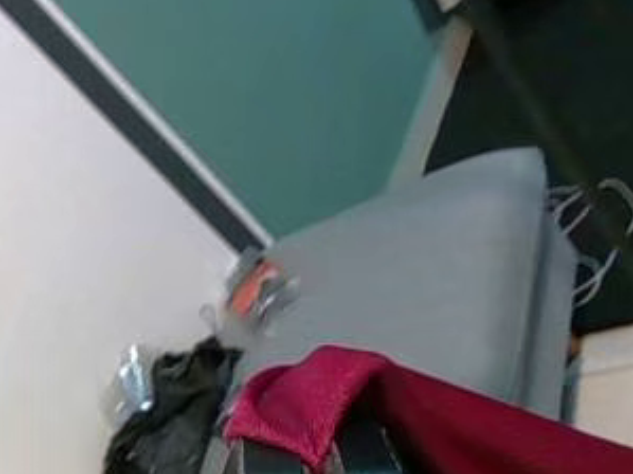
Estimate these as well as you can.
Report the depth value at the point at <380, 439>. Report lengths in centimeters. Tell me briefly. Estimated at 9.4 centimeters.
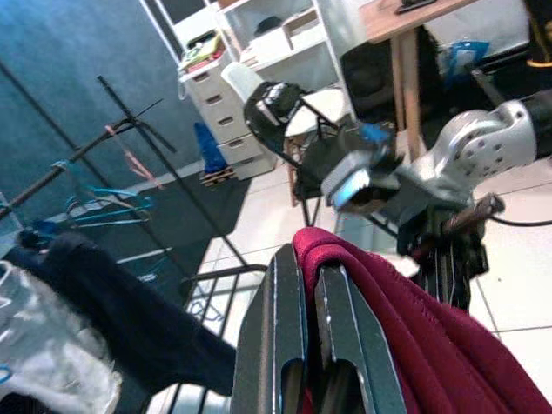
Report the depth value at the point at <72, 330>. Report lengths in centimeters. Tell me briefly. Estimated at 73.3 centimeters.
